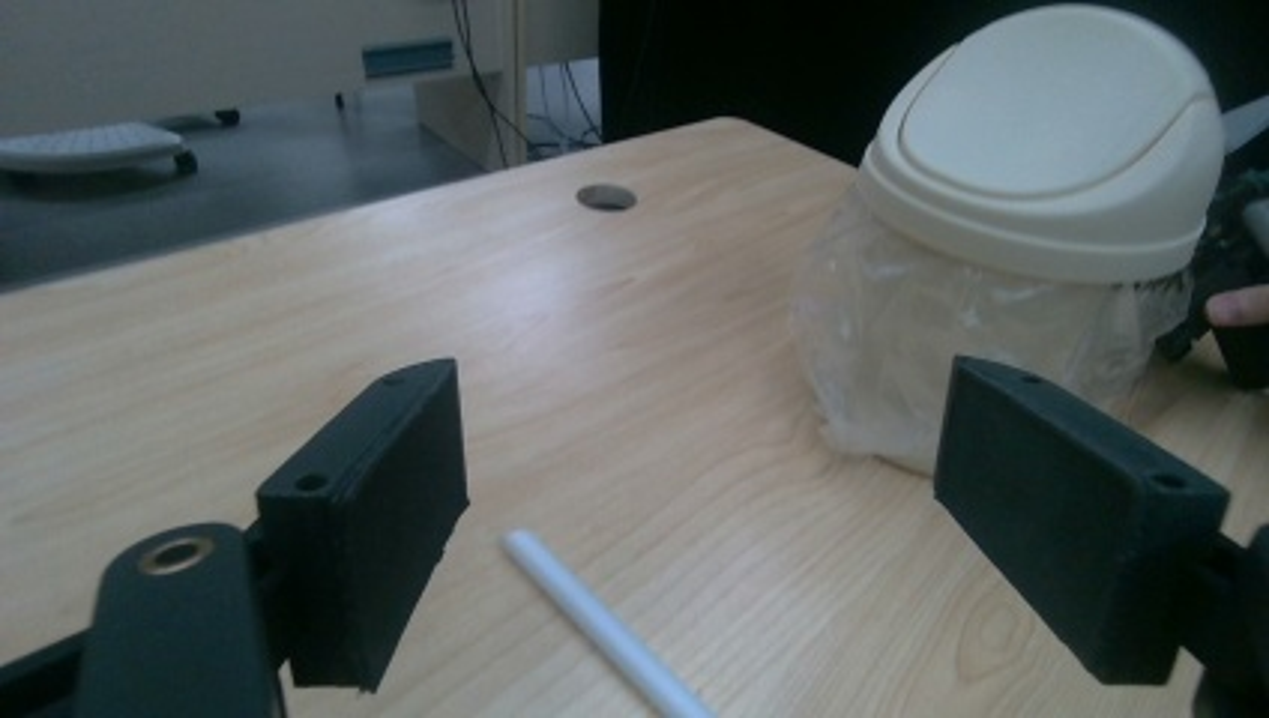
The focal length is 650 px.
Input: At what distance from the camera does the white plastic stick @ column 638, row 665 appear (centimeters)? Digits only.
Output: 23.7
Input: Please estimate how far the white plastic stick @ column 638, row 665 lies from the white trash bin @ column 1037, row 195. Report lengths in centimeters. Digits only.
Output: 22.5
